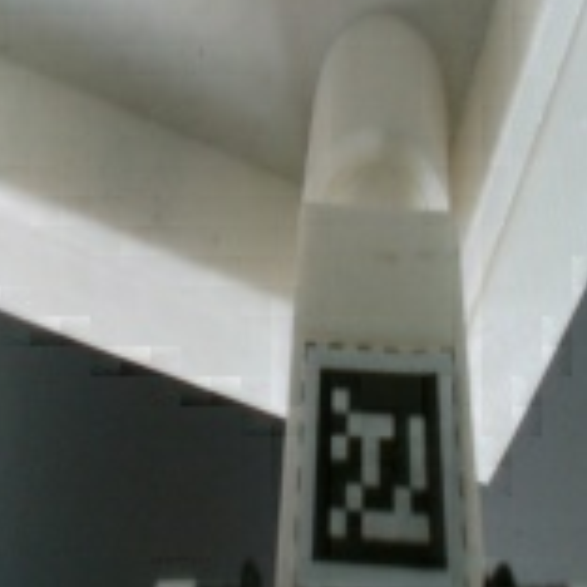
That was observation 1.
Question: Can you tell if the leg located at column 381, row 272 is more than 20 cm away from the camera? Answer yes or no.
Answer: No

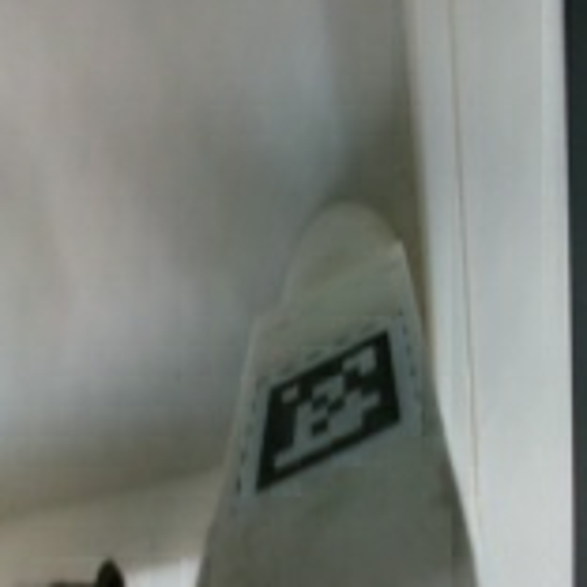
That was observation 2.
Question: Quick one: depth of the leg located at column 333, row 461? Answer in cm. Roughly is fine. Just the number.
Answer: 8

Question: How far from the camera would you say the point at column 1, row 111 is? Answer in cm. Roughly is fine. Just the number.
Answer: 15

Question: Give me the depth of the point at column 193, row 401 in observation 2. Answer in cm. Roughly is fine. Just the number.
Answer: 15

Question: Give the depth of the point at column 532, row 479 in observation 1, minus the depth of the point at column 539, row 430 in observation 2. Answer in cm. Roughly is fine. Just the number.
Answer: 8

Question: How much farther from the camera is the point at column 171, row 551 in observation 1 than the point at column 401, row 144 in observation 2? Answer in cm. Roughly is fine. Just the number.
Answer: 12

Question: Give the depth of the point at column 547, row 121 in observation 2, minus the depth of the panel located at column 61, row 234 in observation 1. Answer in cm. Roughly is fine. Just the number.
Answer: -3

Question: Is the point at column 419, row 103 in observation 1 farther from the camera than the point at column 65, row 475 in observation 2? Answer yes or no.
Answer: No

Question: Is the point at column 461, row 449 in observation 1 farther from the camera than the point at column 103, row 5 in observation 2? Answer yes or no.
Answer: No

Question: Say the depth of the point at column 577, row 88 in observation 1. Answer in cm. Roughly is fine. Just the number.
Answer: 11

